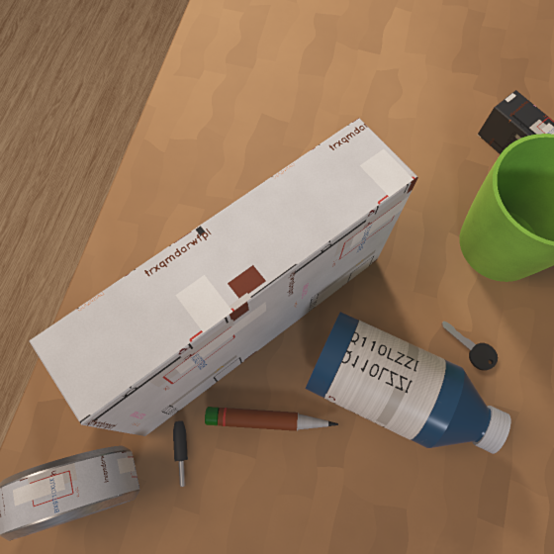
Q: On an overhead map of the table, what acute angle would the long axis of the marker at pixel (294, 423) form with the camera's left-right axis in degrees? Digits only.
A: 4
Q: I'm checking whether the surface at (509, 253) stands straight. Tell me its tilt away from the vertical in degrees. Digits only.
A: 5
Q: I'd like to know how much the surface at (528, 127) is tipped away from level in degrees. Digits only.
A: 1
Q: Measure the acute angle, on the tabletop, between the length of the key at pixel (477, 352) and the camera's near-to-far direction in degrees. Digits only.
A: 55
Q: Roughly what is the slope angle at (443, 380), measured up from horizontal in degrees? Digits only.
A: 19
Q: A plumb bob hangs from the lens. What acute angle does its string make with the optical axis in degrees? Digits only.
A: 20
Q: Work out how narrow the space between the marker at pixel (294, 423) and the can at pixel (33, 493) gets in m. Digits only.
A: 0.06
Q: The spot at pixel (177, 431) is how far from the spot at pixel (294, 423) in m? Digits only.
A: 0.09
